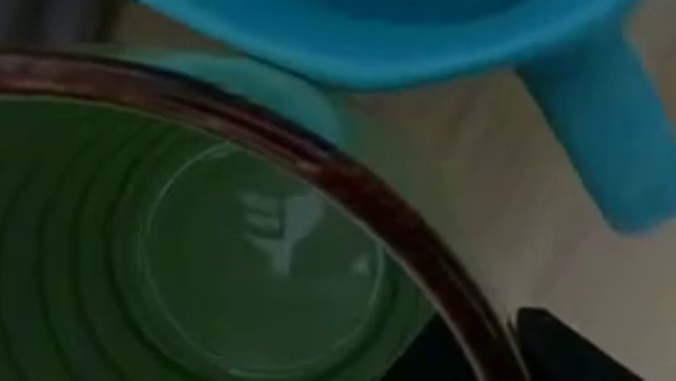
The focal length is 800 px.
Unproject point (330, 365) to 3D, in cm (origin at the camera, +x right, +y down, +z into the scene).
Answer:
(-0.1, 3.6, 16.3)

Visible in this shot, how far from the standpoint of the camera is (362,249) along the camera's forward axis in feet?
0.526

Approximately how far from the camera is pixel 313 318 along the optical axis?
0.534 ft

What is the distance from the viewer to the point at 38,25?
16.4 centimetres

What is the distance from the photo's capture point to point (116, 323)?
0.151 meters

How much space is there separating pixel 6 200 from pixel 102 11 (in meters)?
0.074

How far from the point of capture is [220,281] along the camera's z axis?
0.530 ft

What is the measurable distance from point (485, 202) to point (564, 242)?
2.6 centimetres

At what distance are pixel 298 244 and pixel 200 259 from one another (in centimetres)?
1.9

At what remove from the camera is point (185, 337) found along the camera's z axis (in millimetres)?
161

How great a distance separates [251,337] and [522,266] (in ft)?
0.331

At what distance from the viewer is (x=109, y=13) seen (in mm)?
190

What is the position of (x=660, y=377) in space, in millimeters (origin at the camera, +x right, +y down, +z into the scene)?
(98, 57, 232)

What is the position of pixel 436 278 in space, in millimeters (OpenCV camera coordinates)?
(9, 8, 69)

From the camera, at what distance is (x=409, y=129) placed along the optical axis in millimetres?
231

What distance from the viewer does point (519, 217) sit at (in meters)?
0.230
